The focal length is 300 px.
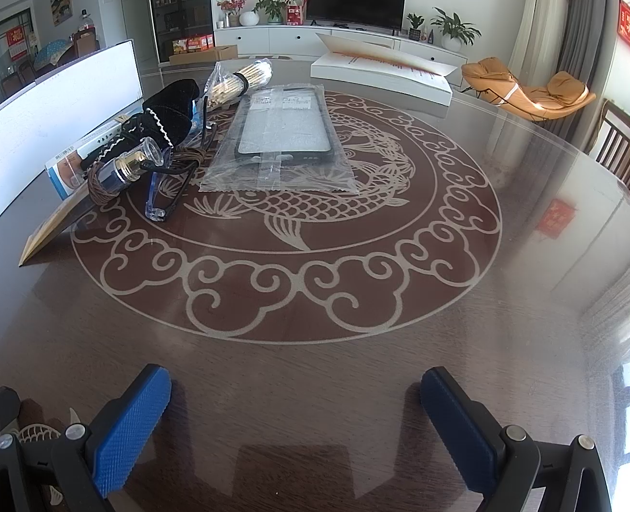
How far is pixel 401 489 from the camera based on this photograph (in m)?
0.082

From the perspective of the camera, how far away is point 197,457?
0.281 ft

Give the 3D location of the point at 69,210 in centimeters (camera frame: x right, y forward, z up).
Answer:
(-15.5, 14.1, 3.4)

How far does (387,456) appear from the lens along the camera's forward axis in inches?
3.60

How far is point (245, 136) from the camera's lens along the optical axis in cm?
22.1

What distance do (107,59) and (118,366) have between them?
1.296 ft

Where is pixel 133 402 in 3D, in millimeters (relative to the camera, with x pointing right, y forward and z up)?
(-56, 72, -45)

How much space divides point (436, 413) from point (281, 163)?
0.173m

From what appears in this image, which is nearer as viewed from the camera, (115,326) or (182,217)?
(115,326)

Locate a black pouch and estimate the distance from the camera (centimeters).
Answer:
(166, 115), 17.1 centimeters

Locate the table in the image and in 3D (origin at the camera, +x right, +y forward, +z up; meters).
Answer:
[337,385], at (0.010, 0.110, -0.051)

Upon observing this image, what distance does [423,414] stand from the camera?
103mm

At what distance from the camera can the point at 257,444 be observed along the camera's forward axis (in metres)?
0.092

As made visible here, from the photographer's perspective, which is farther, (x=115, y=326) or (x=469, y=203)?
(x=469, y=203)

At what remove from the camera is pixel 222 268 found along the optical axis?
145 millimetres

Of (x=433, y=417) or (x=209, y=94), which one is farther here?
(x=209, y=94)

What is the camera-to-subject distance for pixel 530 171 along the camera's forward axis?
25.9cm

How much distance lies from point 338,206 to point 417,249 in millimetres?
55

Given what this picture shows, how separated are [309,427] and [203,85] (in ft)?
1.459

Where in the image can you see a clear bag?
[284,134]
